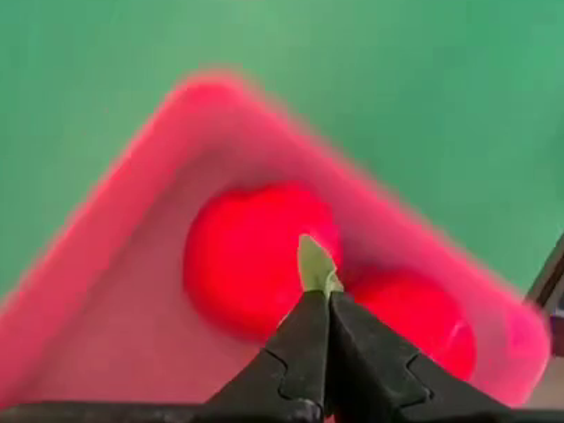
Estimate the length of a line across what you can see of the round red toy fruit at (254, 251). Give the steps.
True size ≈ 7.0 cm
Endpoints: (198, 310), (310, 193)
Apparent size = √((310 - 198)² + (310 - 193)²) = 162 px
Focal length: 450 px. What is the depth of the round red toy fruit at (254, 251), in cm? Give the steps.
Distance = focal length × true size / apparent size = 450 × 7.0 / 162 = 19.4 cm
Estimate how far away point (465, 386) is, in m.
0.06
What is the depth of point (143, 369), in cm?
23.2
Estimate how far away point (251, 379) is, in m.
0.07
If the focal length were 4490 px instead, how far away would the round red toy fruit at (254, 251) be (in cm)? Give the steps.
Distance = focal length × true size / apparent size = 4490 × 7.0 / 162 = 194.0 cm
